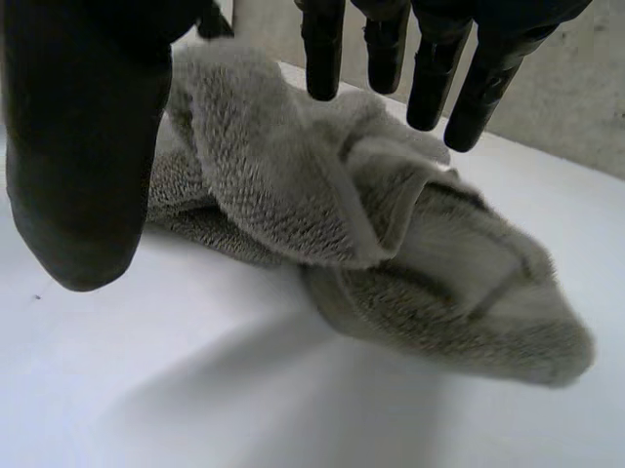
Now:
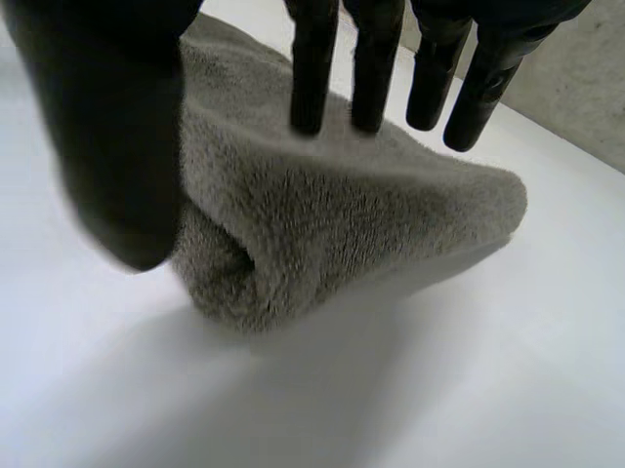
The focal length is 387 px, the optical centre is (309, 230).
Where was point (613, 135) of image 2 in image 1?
[609, 143]
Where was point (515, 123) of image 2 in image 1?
[501, 149]
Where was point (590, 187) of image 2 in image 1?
[606, 209]
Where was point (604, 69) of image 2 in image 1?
[581, 78]
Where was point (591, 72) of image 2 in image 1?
[568, 83]
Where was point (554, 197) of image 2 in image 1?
[575, 232]
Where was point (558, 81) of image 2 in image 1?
[534, 97]
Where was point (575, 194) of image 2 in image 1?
[595, 222]
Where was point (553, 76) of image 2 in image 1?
[528, 93]
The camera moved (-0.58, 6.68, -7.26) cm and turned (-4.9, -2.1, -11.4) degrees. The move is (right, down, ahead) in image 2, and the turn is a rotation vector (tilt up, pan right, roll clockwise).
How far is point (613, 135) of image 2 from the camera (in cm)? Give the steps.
Match in image 1: (609, 143)
Lens distortion: small
With the camera's turn undone = (609, 143) rotated by (4.9, 2.1, 11.4) degrees = (653, 171)
Disparity in x = 653 - 613 = 40 px
Pixels from centre = 653 - 309 = 344 px
Depth = (focal length · move right - pixels from centre · move ahead) / disparity = (387 · (-0.58) - 344 · (-7.26)) / 40 = (-224.46 - (-2497.44)) / 40 = 2272.98 / 40 = 56.8 cm
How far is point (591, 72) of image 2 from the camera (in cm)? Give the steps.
Match in image 1: (568, 83)
Lens distortion: small
With the camera's turn undone = (568, 83) rotated by (4.9, 2.1, 11.4) degrees = (627, 99)
Disparity in x = 627 - 591 = 36 px
Pixels from centre = 627 - 309 = 318 px
Depth = (focal length · move right - pixels from centre · move ahead) / disparity = (387 · (-0.58) - 318 · (-7.26)) / 36 = (-224.46 - (-2308.68)) / 36 = 2084.22 / 36 = 57.9 cm
